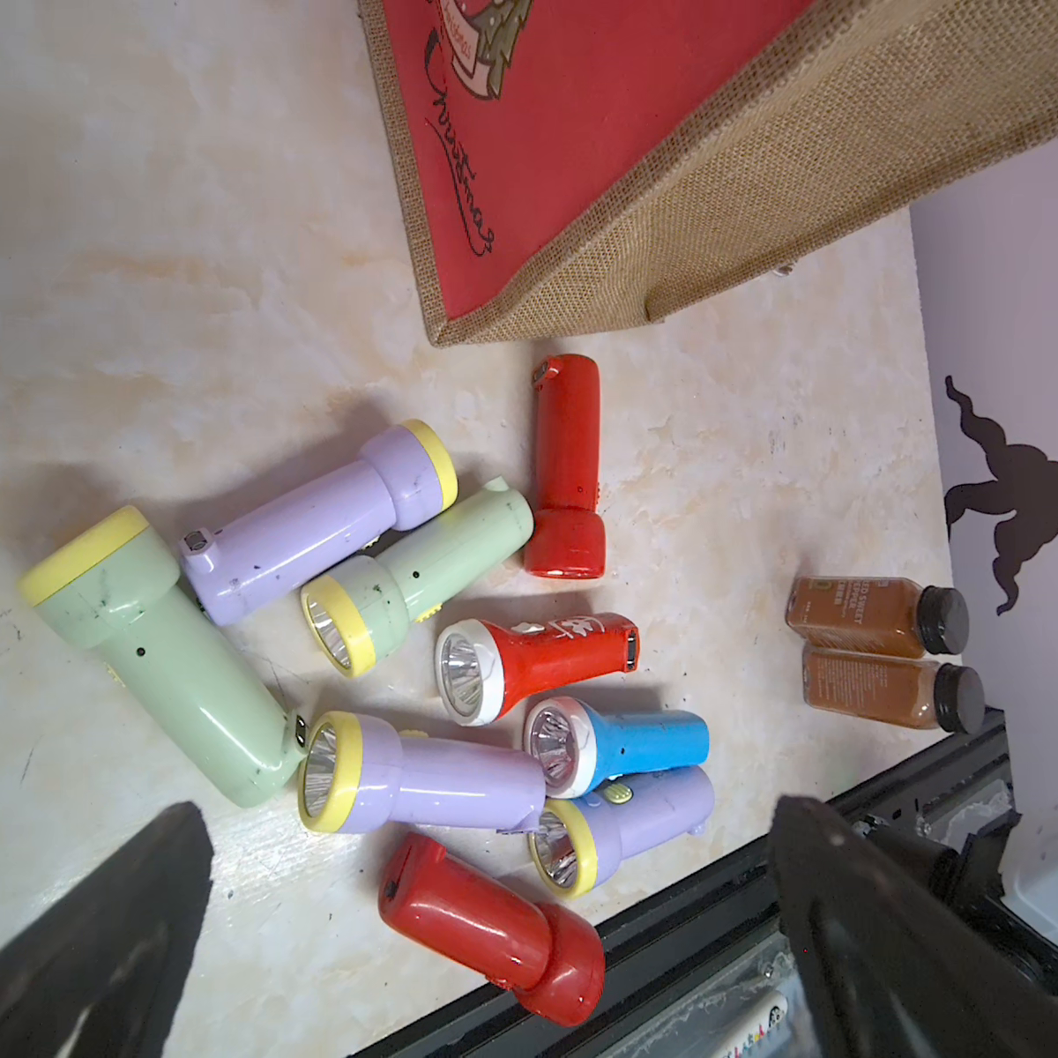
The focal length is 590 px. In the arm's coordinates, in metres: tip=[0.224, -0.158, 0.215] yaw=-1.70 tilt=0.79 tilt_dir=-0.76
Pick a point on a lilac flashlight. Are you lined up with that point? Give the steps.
Lilac flashlight: pixel (251, 560)
Where the gripper would land if lowered vertically: (270, 698)
Offset right in the image ≈ -0.011 m
Offset up in the image ≈ 0.053 m
Image right, in the arm's axes = (cos(yaw), sin(yaw)) = (cos(-1.70), sin(-1.70)) = (-0.129, -0.992)
Image up, in the arm's axes = (-sin(yaw), cos(yaw)) = (0.992, -0.129)
Move = offset right × image right + offset up × image up = -0.011 × (-0.129, -0.992) + 0.053 × (0.992, -0.129) = (0.054, 0.004) m
Goal = tip + move = (0.224, -0.158) + (0.054, 0.004) = (0.278, -0.154) m
Distance to move = √(0.054² + 0.004²) = 0.054 m
Lined up (within 0.02 m)? 0.054 ≥ 0.02, so no
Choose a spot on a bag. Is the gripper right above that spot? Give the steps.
Bag: pixel (633, 152)
Where the gripper would land if lowered vertically: (270, 698)
Offset right in the image ≈ 0.089 m
Offset up in the image ≈ 0.182 m
Image right, in the arm's axes = (cos(yaw), sin(yaw)) = (cos(-1.70), sin(-1.70)) = (-0.129, -0.992)
Image up, in the arm's axes = (-sin(yaw), cos(yaw)) = (0.992, -0.129)
Move = offset right × image right + offset up × image up = 0.089 × (-0.129, -0.992) + 0.182 × (0.992, -0.129) = (0.169, -0.112) m
Goal = tip + move = (0.224, -0.158) + (0.169, -0.112) = (0.393, -0.270) m
Distance to move = √(0.169² + (-0.112)²) = 0.203 m
Lined up (within 0.02 m)? 0.203 ≥ 0.02, so no
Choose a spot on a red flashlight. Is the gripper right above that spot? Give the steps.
Red flashlight: pixel (451, 909)
Where the gripper would land if lowered vertically: (270, 698)
Offset right in the image ≈ 0.085 m
Offset up in the image ≈ -0.095 m
Image right, in the arm's axes = (cos(yaw), sin(yaw)) = (cos(-1.70), sin(-1.70)) = (-0.129, -0.992)
Image up, in the arm's axes = (-sin(yaw), cos(yaw)) = (0.992, -0.129)
Move = offset right × image right + offset up × image up = 0.085 × (-0.129, -0.992) + (-0.095) × (0.992, -0.129) = (-0.105, -0.072) m
Goal = tip + move = (0.224, -0.158) + (-0.105, -0.072) = (0.119, -0.230) m
Distance to move = √((-0.105)² + (-0.072)²) = 0.127 m
Lined up (within 0.02 m)? 0.127 ≥ 0.02, so no
